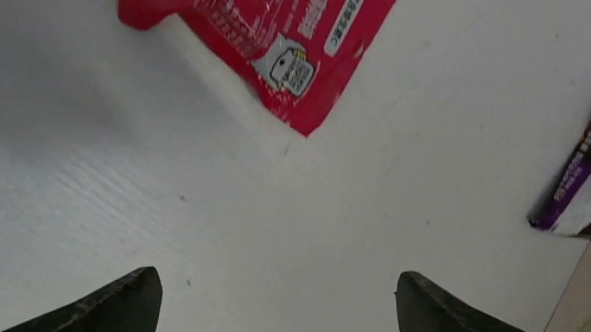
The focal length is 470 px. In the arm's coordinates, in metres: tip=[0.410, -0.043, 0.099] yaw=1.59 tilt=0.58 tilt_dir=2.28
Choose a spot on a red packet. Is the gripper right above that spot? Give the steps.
Red packet: pixel (266, 10)
Going straight down, the gripper lands at: (202, 185)
Gap right in the image: about 0.026 m
Gap up in the image: about 0.073 m
Image right, in the arm's axes = (cos(yaw), sin(yaw)) = (cos(1.59), sin(1.59)) = (-0.019, 1.000)
Image up, in the arm's axes = (-sin(yaw), cos(yaw)) = (-1.000, -0.019)
Move = gap right * image right + gap up * image up = 0.026 * (-0.019, 1.000) + 0.073 * (-1.000, -0.019) = (-0.073, 0.025) m
Goal = tip + move = (0.410, -0.043) + (-0.073, 0.025) = (0.337, -0.018) m
Distance to move = sqrt((-0.073)^2 + 0.025^2) = 0.077 m
Lined up (within 0.02 m)? 0.077 >= 0.02, so no
